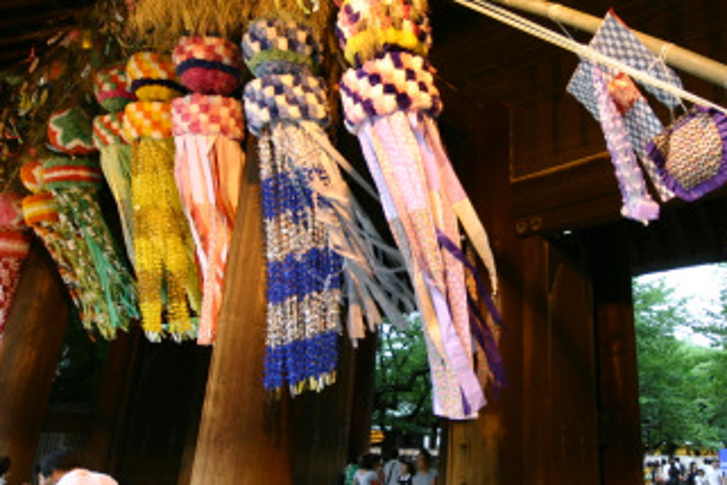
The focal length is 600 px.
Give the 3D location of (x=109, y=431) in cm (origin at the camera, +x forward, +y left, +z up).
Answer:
(1378, 518, -396)

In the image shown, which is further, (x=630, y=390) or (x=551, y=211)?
(x=630, y=390)

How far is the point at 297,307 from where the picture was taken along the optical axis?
13.6 ft

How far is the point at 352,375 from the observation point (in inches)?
466

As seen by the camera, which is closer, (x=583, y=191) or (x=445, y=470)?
(x=583, y=191)

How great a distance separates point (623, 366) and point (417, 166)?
637 cm

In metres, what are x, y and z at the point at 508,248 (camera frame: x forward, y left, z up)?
(6.73, -1.68, -0.06)

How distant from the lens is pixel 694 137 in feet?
7.20

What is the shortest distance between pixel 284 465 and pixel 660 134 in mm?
3328

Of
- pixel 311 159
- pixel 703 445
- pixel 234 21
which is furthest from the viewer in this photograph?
pixel 703 445

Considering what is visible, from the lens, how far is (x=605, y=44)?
2.38 meters

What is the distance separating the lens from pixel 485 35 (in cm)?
640

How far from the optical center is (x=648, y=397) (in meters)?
21.6

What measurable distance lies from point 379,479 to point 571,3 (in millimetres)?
7559

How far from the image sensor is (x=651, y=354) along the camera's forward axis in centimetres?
2197

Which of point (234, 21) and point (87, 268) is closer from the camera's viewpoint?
point (234, 21)

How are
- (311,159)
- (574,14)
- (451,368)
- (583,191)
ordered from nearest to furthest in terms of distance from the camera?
(574,14)
(451,368)
(311,159)
(583,191)

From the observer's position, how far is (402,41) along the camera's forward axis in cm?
370

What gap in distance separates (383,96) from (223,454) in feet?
8.46

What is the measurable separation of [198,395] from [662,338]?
57.9 ft

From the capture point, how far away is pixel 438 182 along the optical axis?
3.40 metres

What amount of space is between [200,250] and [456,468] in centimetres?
362

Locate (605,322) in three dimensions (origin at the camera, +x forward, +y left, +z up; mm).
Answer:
(8518, -3618, -1195)
